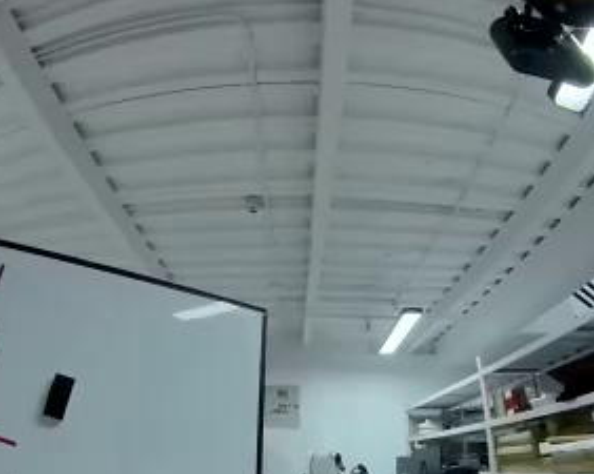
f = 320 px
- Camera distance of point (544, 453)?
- 1409 mm
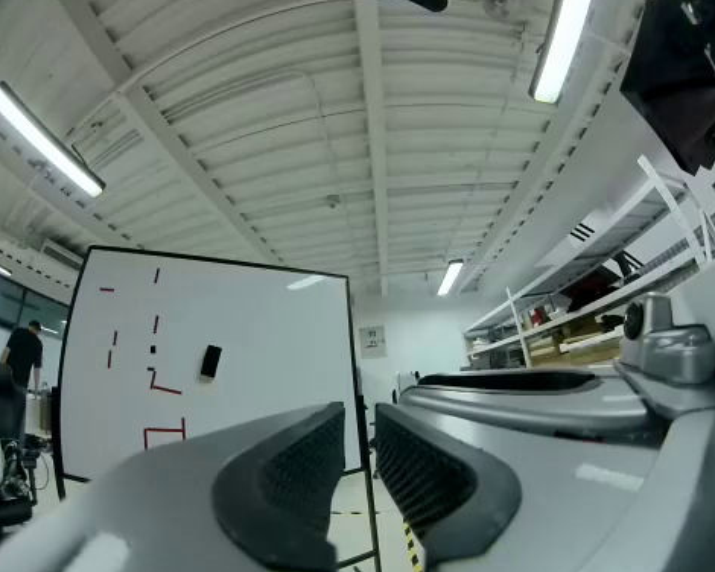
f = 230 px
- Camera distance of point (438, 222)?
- 2779 mm
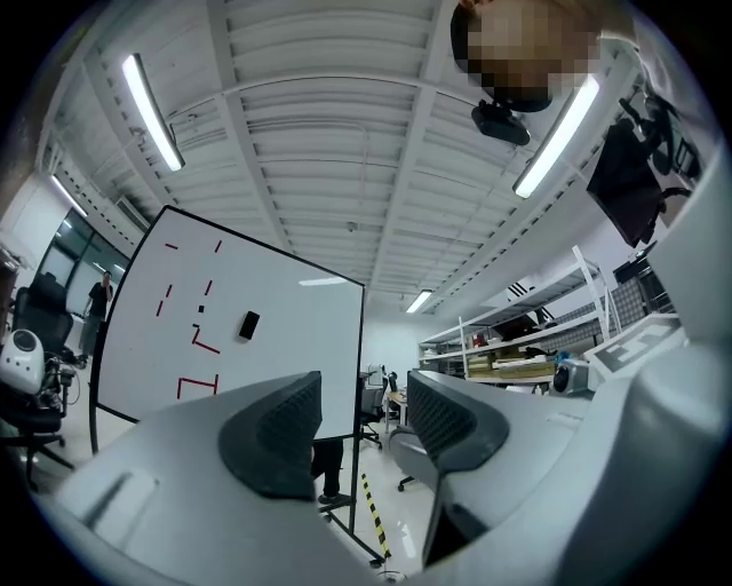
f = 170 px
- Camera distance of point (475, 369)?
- 2139 mm
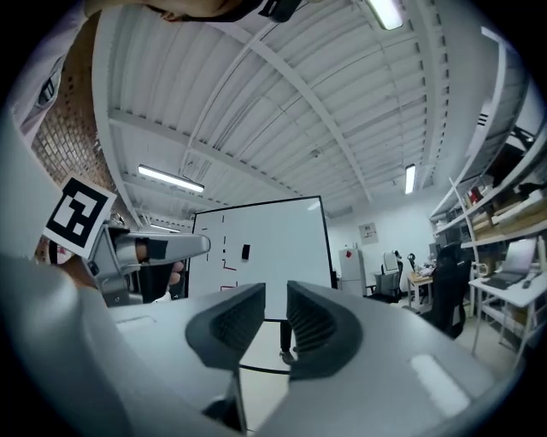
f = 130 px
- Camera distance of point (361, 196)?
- 3426 mm
